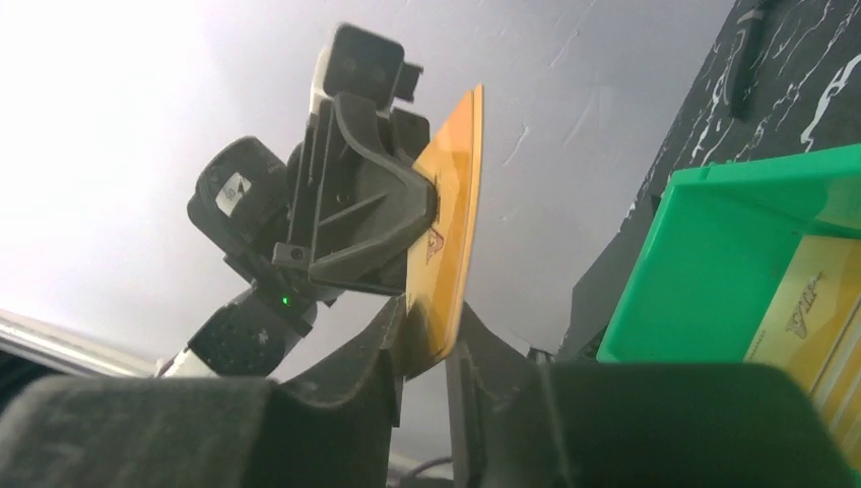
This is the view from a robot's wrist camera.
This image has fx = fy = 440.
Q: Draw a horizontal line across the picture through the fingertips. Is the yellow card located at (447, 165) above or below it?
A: Above.
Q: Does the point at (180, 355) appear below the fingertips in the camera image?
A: Yes.
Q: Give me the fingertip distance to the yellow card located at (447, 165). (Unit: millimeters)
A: 47 millimetres.
